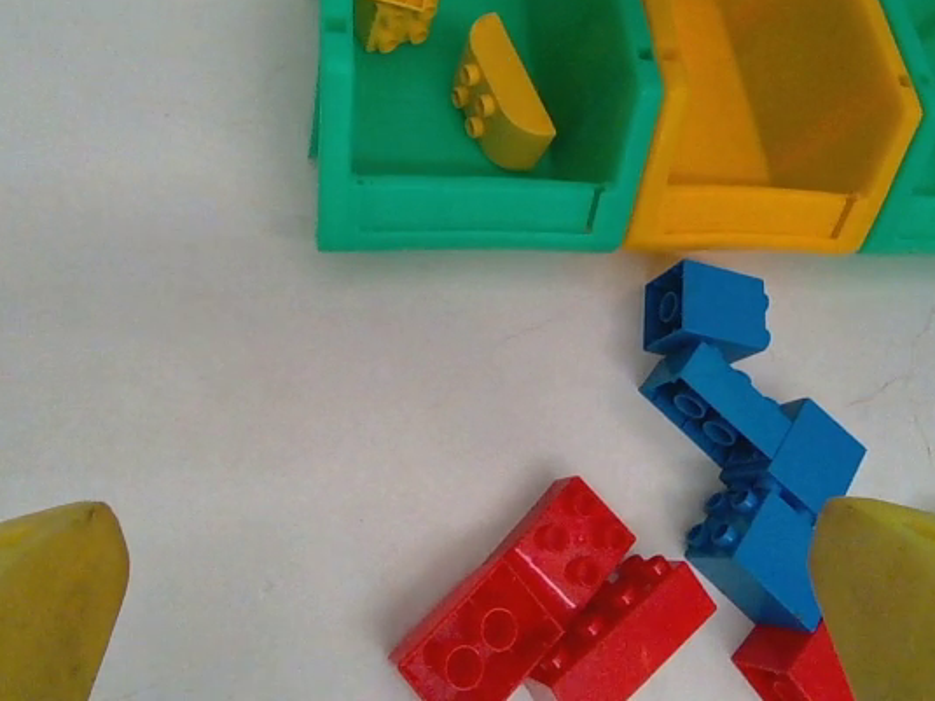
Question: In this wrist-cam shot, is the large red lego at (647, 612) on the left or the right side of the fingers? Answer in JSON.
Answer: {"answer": "right"}

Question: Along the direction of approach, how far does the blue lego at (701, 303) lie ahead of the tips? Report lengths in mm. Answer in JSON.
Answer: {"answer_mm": 175}

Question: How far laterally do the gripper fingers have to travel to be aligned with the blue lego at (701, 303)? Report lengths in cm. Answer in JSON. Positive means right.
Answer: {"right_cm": 9.6}

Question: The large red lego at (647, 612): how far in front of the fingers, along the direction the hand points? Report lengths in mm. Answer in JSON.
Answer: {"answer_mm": 87}

